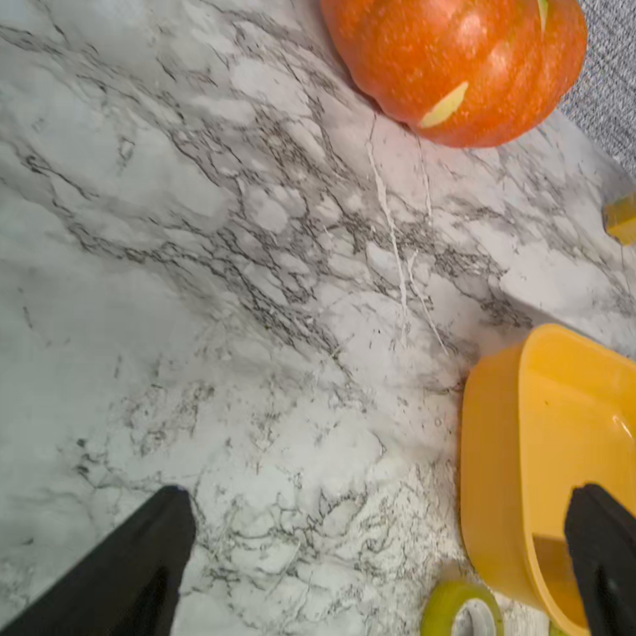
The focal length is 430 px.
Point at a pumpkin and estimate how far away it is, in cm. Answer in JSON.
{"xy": [450, 7], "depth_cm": 25.5}
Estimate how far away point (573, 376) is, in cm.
33.7
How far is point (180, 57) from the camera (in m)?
0.26
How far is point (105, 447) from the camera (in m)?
0.18
